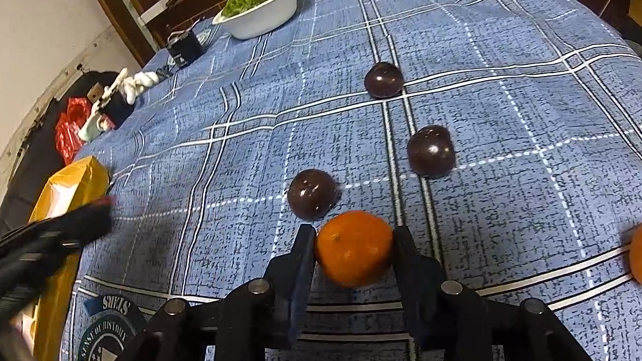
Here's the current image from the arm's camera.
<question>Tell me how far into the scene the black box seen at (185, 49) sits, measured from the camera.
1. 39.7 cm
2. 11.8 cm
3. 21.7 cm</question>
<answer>1.</answer>
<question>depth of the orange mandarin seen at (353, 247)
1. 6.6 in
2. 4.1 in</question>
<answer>2.</answer>
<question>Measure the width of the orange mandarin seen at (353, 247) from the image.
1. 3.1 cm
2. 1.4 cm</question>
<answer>1.</answer>
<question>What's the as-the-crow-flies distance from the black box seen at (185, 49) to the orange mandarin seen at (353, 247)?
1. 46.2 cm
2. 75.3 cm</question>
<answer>1.</answer>
